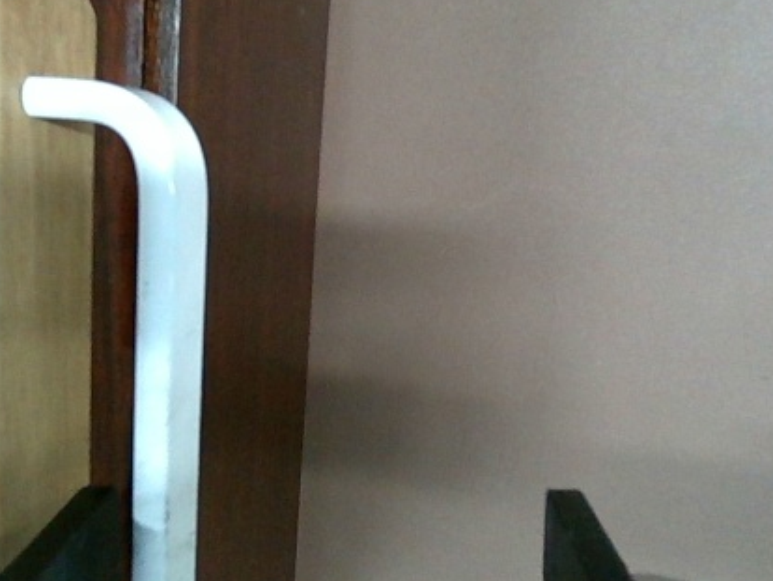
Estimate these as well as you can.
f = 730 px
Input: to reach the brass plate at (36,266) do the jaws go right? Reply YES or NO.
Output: NO
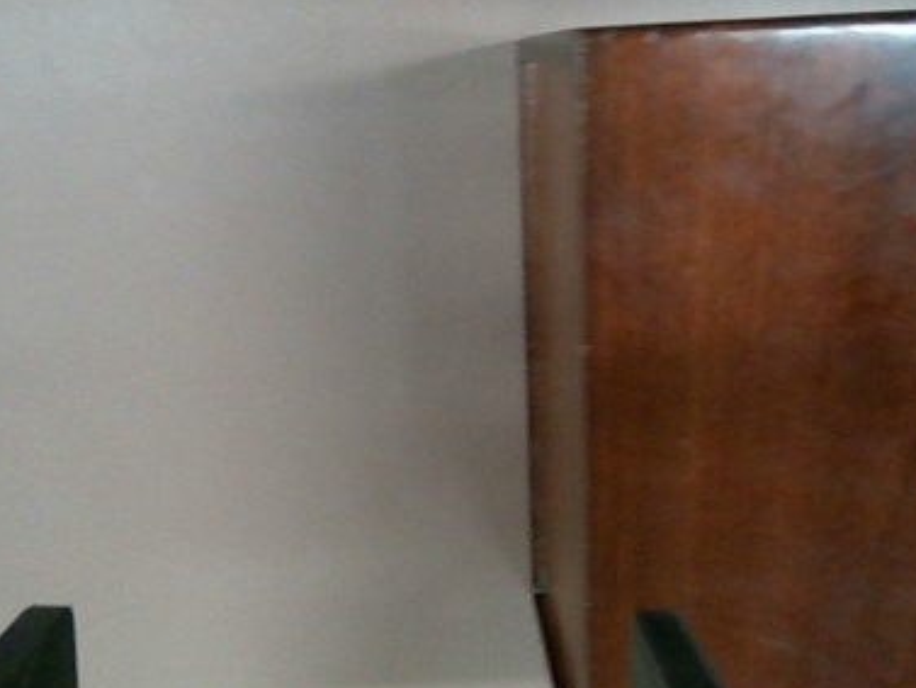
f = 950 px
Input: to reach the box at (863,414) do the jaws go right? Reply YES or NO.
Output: YES
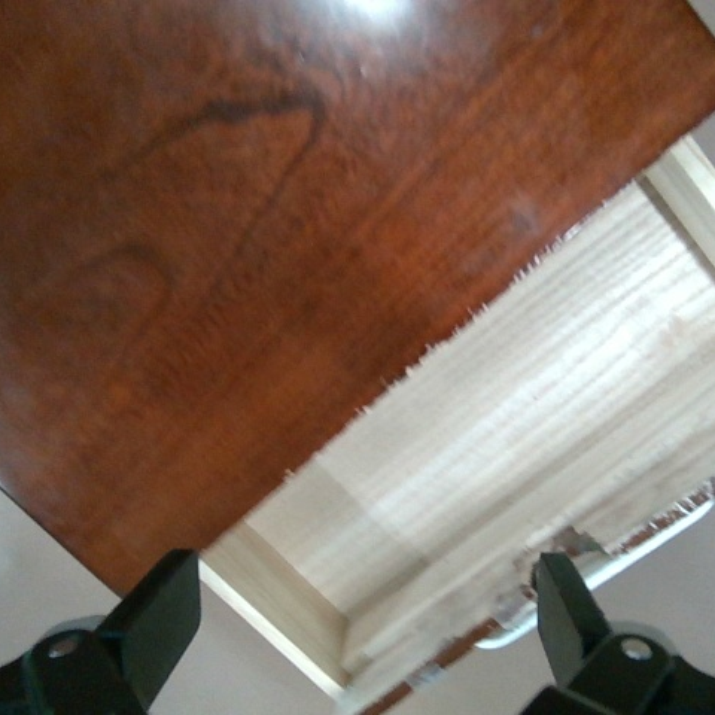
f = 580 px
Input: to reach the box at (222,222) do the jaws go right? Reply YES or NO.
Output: NO
